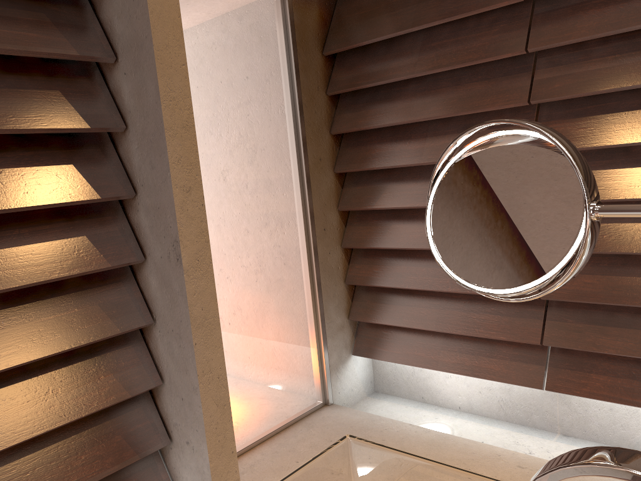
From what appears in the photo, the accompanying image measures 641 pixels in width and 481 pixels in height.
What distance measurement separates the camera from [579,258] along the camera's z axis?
1.64 feet

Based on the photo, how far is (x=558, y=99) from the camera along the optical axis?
203 cm

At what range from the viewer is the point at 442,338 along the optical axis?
2590 millimetres

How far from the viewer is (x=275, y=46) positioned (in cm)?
250

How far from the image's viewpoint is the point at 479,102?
2.23 metres

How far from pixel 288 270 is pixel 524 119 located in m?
2.08

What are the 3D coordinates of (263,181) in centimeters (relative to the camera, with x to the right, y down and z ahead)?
(-25, -26, 245)

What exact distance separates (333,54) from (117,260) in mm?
1682

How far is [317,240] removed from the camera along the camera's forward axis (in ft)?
8.79

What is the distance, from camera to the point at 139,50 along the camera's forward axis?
1.48 metres

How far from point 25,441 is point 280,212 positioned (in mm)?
1392

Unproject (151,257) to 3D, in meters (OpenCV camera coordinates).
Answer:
(-0.49, 0.05, 1.61)

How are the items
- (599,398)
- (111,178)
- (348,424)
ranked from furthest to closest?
(348,424) → (599,398) → (111,178)

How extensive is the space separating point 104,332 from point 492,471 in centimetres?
147

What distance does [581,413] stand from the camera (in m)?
2.33

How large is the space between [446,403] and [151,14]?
2194mm

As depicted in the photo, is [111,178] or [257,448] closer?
[111,178]

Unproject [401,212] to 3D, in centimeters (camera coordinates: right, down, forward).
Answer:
(39, -13, 264)

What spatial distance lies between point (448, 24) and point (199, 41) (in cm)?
104

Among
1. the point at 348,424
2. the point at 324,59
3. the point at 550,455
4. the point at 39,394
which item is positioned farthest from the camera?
the point at 324,59

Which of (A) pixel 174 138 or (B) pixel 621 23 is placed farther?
(B) pixel 621 23

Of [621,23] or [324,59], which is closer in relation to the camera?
[621,23]

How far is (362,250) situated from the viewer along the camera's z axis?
2835 millimetres
